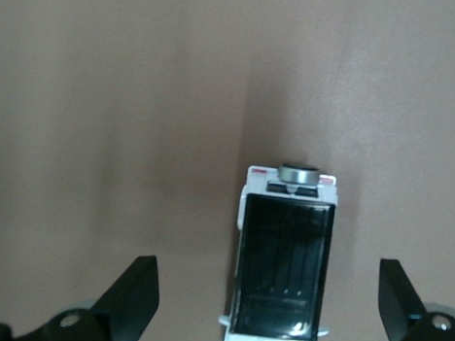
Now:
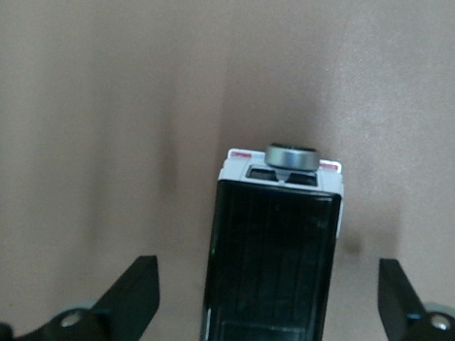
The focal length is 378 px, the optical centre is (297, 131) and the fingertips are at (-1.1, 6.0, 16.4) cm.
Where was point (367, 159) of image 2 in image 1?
[356, 172]
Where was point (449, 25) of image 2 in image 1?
[422, 67]
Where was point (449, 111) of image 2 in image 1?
[421, 134]
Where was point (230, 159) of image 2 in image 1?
[252, 175]
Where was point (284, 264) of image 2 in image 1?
[294, 255]
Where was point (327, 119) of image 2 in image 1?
[324, 141]
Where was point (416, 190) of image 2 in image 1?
[395, 197]
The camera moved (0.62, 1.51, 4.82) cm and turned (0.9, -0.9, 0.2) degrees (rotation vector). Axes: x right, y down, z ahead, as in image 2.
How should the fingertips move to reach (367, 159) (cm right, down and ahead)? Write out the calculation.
Match in image 1: (356, 172)
Lens distortion: small
With the camera's turn undone = (356, 172) rotated by (-0.9, 0.9, -0.2) degrees = (362, 178)
Shift in y = 178 - 159 = 19 px
Pixels from centre = 178 - 131 = 47 px
Depth = (focal length · move down - pixels from centre · move ahead) / shift = (378 · 1.51 - 47 · 4.82) / 19 = (570.78 - 226.54) / 19 = 344.24 / 19 = 18.1 cm
Right of the camera = (x - centre x) · depth / focal length = (367 - 297) · 18.1 / 378 = 3.4 cm
Down from the camera = (y - centre y) · depth / focal length = (159 - 131) · 18.1 / 378 = 1.3 cm
From the fingertips = (right, down, depth) - fingertips = (3.4, 1.3, 18.1) - (-1.1, 6.0, 16.4) = (4.5, -4.7, 1.7) cm
Would the fingertips close on that exact spot? no
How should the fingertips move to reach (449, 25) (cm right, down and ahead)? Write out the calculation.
Match in image 1: (422, 67)
Lens distortion: small
With the camera's turn undone = (422, 67) rotated by (-0.9, 0.9, -0.2) degrees = (428, 72)
Shift in y = 72 - 25 = 47 px
Pixels from centre = 72 - 131 = -59 px
Depth = (focal length · move down - pixels from centre · move ahead) / shift = (378 · 1.51 - (-59) · 4.82) / 47 = (570.78 - (-284.38)) / 47 = 855.16 / 47 = 18.2 cm
Right of the camera = (x - centre x) · depth / focal length = (449 - 297) · 18.2 / 378 = 7.3 cm
Down from the camera = (y - centre y) · depth / focal length = (25 - 131) · 18.2 / 378 = -5.1 cm
From the fingertips = (right, down, depth) - fingertips = (7.3, -5.1, 18.2) - (-1.1, 6.0, 16.4) = (8.4, -11.1, 1.8) cm
Would the fingertips close on that exact spot? no
